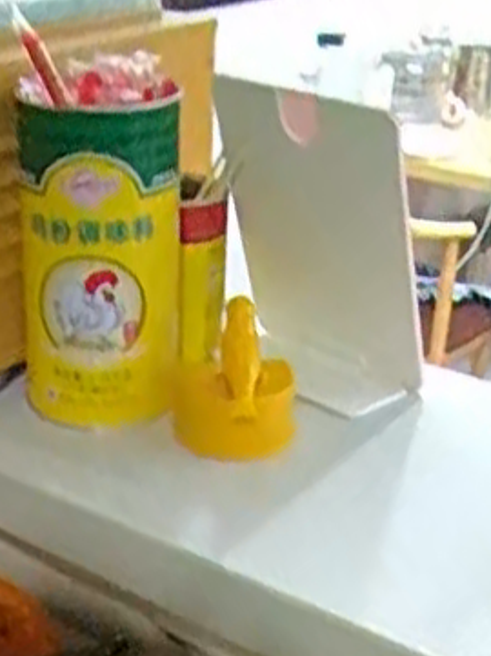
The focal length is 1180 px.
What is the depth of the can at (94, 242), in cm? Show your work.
Endpoints: (97, 56), (105, 426)
Real span ~ 22.7 cm
Span in the image = sqrt((105 - 97)**2 + (426 - 56)**2) = 370 px
Distance from the camera = focal length * real span / span in the image = 1180 * 22.7 / 370 = 72.4 cm
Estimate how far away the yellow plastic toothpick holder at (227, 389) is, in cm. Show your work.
Endpoints: (239, 295), (238, 461)
Real span ~ 10.1 cm
Span in the image = sqrt((239 - 238)**2 + (461 - 295)**2) = 166 px
Distance from the camera = focal length * real span / span in the image = 1180 * 10.1 / 166 = 71.8 cm
